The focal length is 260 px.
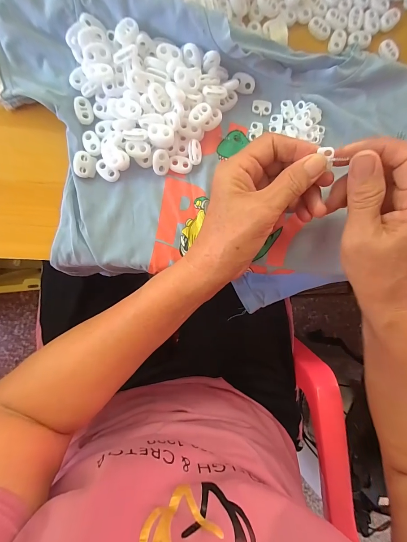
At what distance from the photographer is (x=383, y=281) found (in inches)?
7.89

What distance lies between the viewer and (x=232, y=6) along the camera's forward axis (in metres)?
0.235

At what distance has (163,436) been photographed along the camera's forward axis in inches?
10.13

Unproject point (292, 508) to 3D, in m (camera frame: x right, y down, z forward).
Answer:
(0.069, 0.184, 0.203)

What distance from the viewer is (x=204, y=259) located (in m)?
0.208

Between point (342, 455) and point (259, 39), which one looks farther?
point (342, 455)

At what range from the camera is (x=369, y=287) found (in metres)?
0.212

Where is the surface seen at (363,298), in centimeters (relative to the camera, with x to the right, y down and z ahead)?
(13.5, 2.3, 22.1)

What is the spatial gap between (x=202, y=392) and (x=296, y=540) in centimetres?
18.0

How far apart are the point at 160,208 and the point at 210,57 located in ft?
0.444

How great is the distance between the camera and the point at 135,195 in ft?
0.822

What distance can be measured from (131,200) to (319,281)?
0.265 meters

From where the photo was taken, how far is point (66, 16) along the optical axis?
220 mm

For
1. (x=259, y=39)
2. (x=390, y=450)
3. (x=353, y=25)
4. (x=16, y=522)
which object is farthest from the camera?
(x=390, y=450)

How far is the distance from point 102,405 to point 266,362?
0.237 meters

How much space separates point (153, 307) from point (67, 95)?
203mm

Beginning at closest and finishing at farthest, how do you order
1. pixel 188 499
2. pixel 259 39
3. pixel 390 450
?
pixel 188 499 → pixel 259 39 → pixel 390 450

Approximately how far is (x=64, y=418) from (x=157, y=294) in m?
0.134

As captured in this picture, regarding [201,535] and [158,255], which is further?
[158,255]

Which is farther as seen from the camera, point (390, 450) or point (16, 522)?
point (390, 450)

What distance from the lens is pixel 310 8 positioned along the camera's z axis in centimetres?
24.8

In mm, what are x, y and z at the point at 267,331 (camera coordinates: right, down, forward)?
(97, 92, 399)

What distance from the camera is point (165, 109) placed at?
0.765 feet
